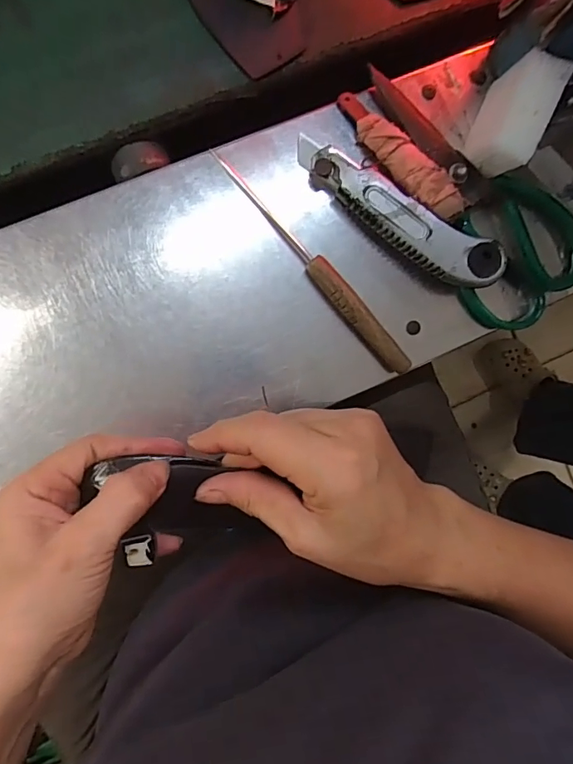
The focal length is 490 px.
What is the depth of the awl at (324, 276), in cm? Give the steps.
Edge pixels: (215, 151), (402, 373)
Real size parallel to the image plane ~ 20.0 cm
Apparent size = sqrt((402 - 215)**2 + (373 - 151)**2) = 290 px
Distance from the camera = focal length * real size / apparent size = 490 * 20.0 / 290 = 33.8 cm
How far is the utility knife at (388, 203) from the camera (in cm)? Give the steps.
Edge pixels: (297, 160), (500, 278)
Real size parallel to the image plane ~ 16.3 cm
Apparent size = sqrt((500 - 297)**2 + (278 - 160)**2) = 235 px
Distance from the camera = focal length * real size / apparent size = 490 * 16.3 / 235 = 34.0 cm
